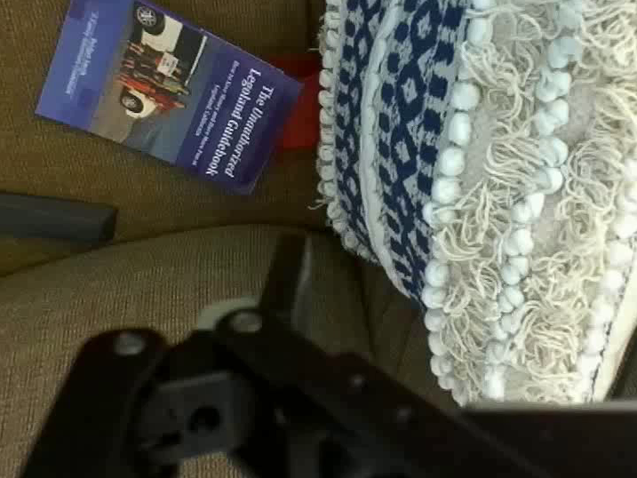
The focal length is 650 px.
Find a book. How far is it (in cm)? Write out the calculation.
Position in the image: (151, 84)
Edge pixels: (57, 40), (281, 128)
Span in the image = sqrt((281 - 57)^2 + (128 - 40)^2) = 241 px
True span: about 23.0 cm
Depth = focal length * true span / span in the image = 650 * 23.0 / 241 = 62.0 cm
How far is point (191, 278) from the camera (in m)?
0.67
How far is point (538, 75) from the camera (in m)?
0.35
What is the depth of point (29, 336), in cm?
62.6
